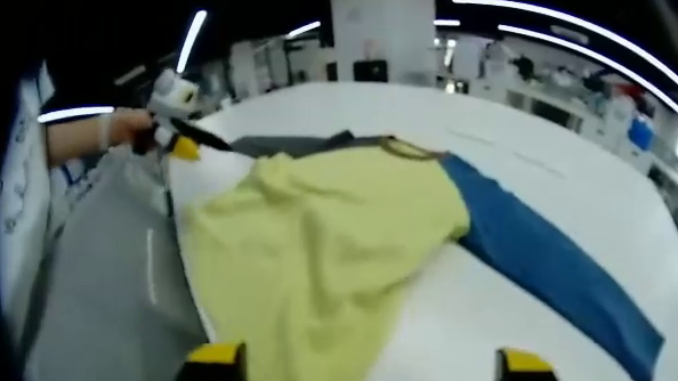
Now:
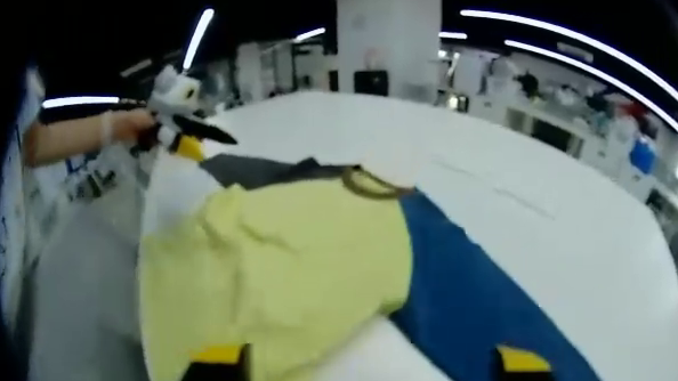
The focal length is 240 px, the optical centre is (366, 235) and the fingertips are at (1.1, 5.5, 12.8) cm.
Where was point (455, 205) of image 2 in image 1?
[485, 165]
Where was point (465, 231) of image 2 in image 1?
[499, 182]
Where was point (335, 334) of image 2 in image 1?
[414, 258]
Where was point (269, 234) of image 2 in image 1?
[328, 189]
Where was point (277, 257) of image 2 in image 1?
[341, 206]
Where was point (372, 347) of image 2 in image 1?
[451, 265]
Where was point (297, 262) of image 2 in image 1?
[361, 209]
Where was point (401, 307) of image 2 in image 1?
[466, 234]
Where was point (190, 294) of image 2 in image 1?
[255, 246]
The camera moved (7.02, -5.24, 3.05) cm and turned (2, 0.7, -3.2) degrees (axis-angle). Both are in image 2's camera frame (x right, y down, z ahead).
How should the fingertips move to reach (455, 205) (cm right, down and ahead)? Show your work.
Match in image 1: (485, 165)
Lens distortion: too large to triangulate
Estimated depth ≈ 34.0 cm
Right of the camera ≈ 13.4 cm
Down from the camera ≈ -4.5 cm
From the fingertips = (right, down, depth) − fingertips = (13.4, -4.5, 34.0) − (1.1, 5.5, 12.8) = (12.3, -10.0, 21.2) cm
Between the fingers? no
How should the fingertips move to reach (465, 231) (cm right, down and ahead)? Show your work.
Match in image 1: (499, 182)
Lens distortion: too large to triangulate
Estimated depth ≈ 29.2 cm
Right of the camera ≈ 12.8 cm
Down from the camera ≈ -0.6 cm
From the fingertips = (right, down, depth) − fingertips = (12.8, -0.6, 29.2) − (1.1, 5.5, 12.8) = (11.7, -6.1, 16.4) cm
Between the fingers? no
